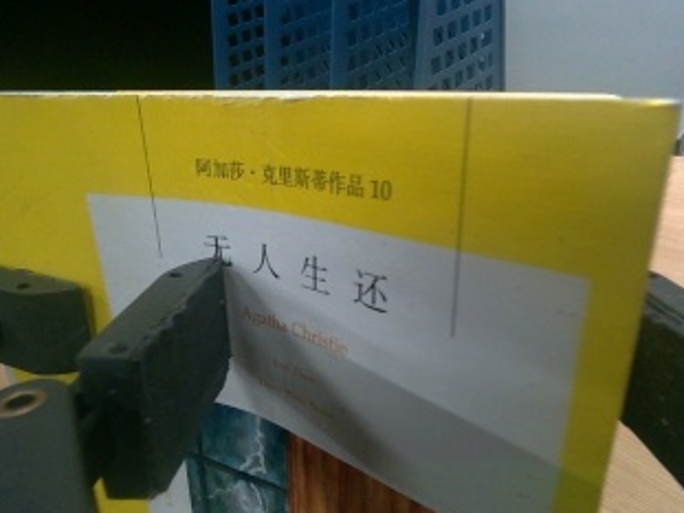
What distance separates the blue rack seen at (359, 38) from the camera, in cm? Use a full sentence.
Seen from the camera, the blue rack seen at (359, 38) lies at a depth of 38.4 centimeters.
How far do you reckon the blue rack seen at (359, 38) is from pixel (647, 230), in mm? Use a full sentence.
Taking depth into account, the blue rack seen at (359, 38) and pixel (647, 230) are 365 millimeters apart.
